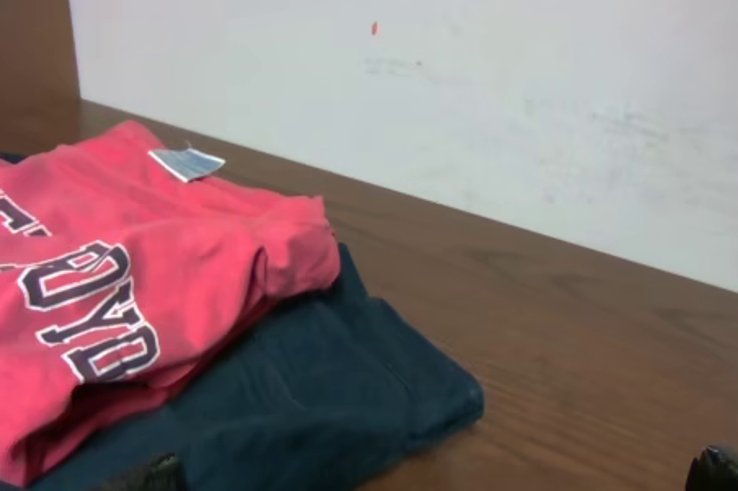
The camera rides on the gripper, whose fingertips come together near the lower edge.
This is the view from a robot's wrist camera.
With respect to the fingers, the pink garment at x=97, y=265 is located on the left.
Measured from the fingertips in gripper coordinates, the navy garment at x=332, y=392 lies 5.3 centimetres left, 9.0 centimetres down and 14.3 centimetres forward.
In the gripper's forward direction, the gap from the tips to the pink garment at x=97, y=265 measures 13.0 centimetres.
